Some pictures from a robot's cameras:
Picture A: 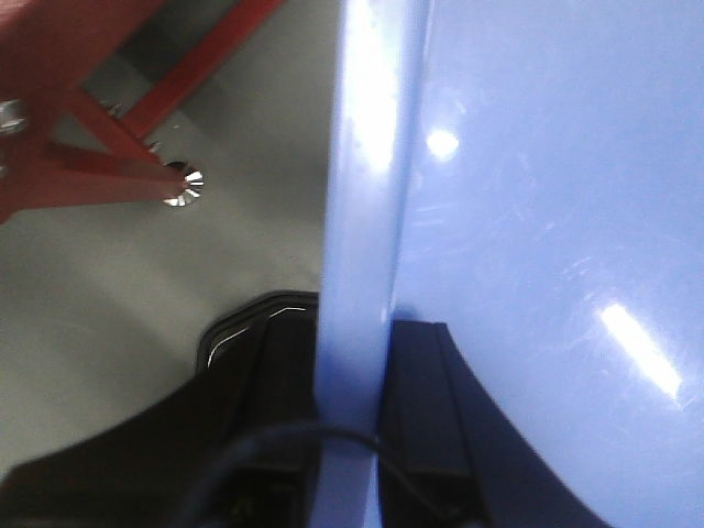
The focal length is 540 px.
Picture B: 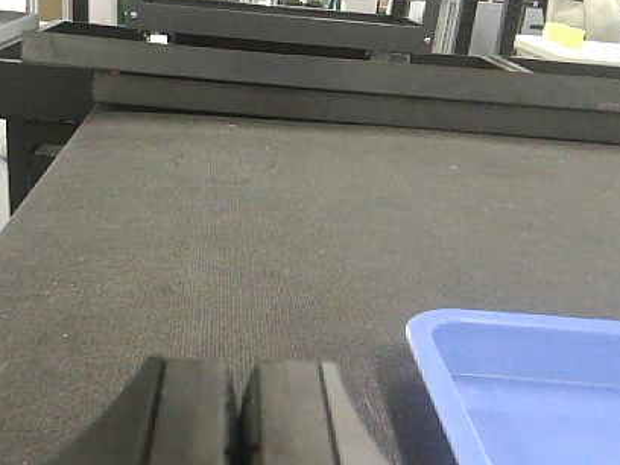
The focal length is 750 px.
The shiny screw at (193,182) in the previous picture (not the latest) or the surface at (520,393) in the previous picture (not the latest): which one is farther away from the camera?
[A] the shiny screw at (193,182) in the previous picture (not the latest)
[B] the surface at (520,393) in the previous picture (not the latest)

[A]

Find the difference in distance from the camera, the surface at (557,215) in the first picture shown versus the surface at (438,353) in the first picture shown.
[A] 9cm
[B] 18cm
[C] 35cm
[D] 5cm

[D]

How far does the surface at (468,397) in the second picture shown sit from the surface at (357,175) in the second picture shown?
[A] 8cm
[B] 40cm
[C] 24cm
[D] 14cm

[B]

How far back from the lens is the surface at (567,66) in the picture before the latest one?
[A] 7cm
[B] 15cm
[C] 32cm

[B]

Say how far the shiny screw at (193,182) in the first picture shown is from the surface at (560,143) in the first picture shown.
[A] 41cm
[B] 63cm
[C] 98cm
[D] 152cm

[C]

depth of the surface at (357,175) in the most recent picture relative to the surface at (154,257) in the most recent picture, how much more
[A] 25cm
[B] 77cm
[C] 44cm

[A]

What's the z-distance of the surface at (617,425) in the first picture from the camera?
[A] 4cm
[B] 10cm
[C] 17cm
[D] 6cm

[C]

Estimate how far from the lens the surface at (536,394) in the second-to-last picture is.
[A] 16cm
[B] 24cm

[A]

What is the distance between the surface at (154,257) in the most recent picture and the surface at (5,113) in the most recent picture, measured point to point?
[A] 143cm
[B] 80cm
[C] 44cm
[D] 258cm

[B]

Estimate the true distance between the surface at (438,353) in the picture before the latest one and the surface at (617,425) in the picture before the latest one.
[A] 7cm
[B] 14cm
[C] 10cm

[C]

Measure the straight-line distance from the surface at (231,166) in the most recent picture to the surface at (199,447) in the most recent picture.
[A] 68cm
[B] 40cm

[A]

